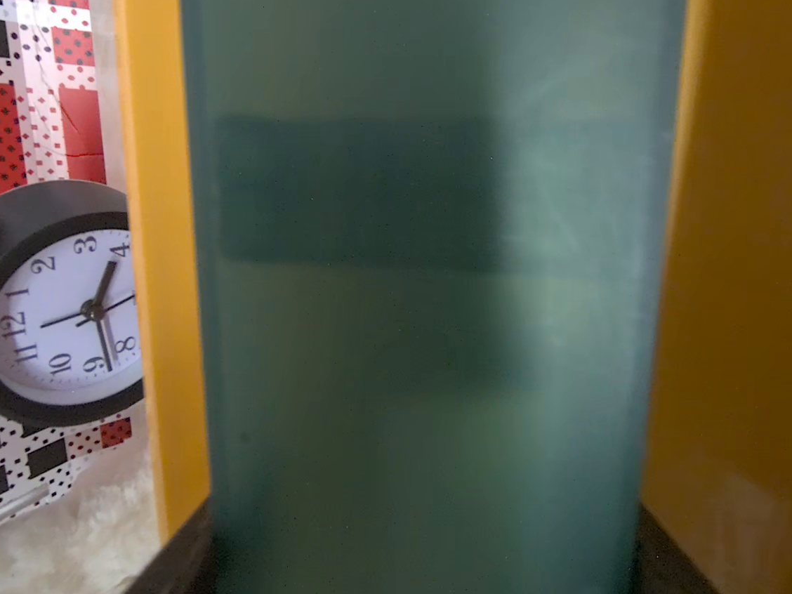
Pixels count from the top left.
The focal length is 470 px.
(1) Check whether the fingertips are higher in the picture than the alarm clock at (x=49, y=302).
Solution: No.
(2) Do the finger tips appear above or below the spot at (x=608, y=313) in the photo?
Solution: In the photo, the finger tips are below the spot at (x=608, y=313).
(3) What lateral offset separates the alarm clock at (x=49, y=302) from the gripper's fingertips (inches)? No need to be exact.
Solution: Close to 5 inches left.
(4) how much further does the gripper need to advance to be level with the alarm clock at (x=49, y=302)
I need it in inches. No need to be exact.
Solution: 3 inches more.
